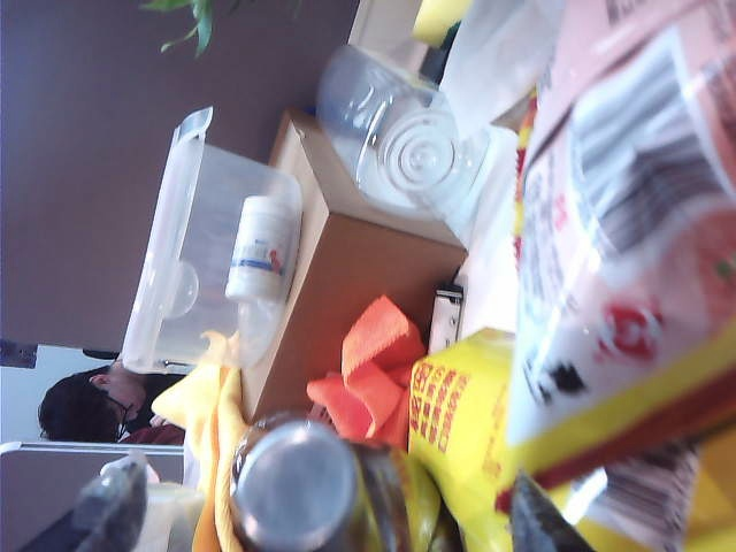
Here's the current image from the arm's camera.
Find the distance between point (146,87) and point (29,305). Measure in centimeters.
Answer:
28.4 centimeters.
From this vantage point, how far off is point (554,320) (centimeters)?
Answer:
9.5 centimeters.
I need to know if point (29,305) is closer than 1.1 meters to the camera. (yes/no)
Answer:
Yes.
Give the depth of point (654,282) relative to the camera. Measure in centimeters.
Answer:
8.3 centimeters.
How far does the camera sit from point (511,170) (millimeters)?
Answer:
284 millimeters.
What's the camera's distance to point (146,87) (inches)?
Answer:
18.1 inches.
